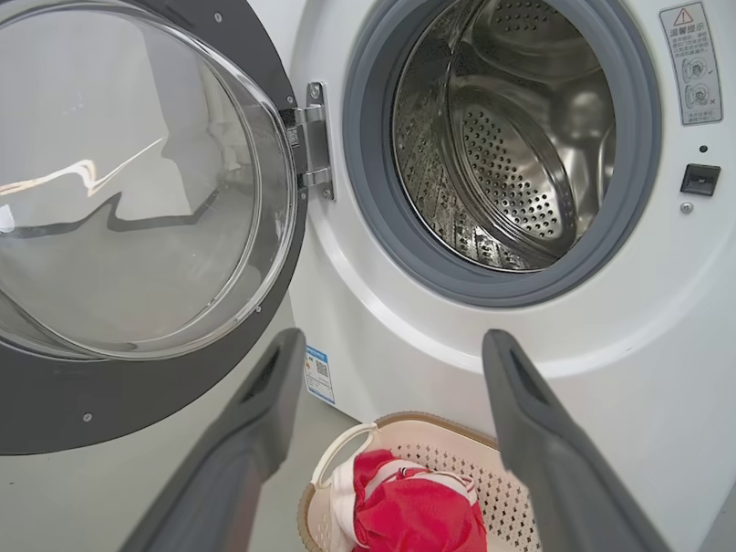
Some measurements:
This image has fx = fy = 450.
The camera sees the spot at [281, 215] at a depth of 568 millimetres.
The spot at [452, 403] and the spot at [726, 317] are 325 millimetres apart.
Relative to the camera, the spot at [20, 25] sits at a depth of 357 millimetres.
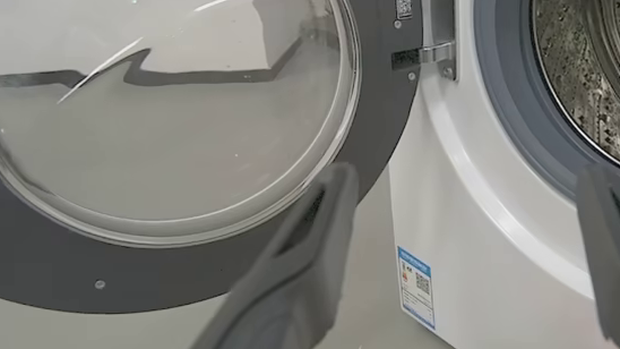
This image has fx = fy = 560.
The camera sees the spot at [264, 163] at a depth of 542 millimetres.
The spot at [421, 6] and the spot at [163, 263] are 341 millimetres apart.
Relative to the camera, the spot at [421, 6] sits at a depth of 540 millimetres.
